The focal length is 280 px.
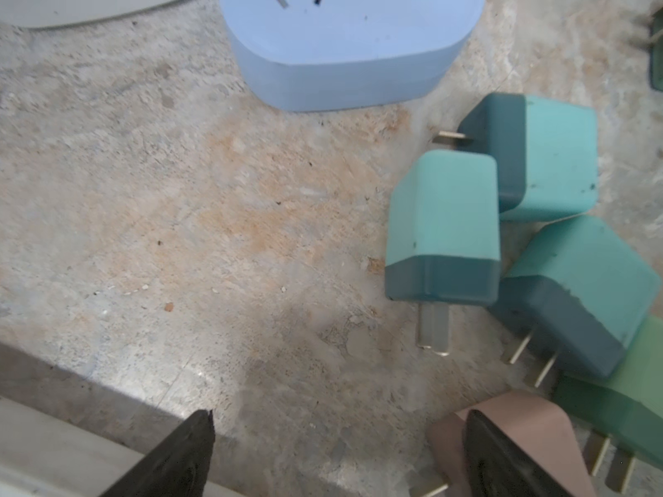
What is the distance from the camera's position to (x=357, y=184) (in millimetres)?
126

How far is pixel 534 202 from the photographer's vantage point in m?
0.105

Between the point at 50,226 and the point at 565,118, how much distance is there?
20.5 centimetres

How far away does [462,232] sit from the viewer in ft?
0.284

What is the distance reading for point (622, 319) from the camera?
0.102 m

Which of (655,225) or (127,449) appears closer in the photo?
(127,449)

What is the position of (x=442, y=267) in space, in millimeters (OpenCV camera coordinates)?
(34, 6, 85)

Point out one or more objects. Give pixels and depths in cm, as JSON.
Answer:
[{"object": "pink plug", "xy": [519, 413], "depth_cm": 10.1}]

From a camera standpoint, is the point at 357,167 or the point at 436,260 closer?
the point at 436,260

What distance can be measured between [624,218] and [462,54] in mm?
107

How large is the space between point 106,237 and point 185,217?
0.104 ft

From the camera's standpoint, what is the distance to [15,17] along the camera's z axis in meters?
0.114

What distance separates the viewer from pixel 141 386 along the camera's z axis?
4.26 inches

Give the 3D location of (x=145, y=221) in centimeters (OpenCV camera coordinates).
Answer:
(-7.7, -1.0, 11.6)

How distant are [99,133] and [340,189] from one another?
0.337ft

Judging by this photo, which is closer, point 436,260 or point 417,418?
point 436,260

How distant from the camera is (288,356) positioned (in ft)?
0.376

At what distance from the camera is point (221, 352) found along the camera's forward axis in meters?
0.112
